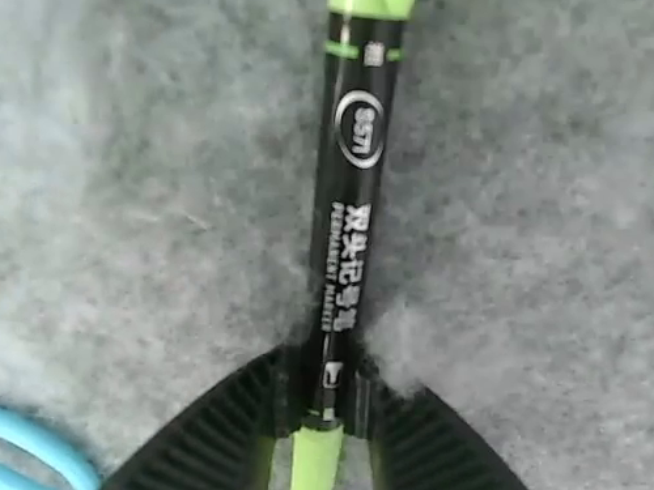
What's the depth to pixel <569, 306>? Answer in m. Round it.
0.11 m
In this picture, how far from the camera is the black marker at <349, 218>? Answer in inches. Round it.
4 in
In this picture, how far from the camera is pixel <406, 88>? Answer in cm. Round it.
9 cm
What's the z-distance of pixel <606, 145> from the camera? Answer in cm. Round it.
10 cm
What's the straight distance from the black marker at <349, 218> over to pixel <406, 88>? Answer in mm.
23 mm
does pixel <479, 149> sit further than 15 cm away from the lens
no
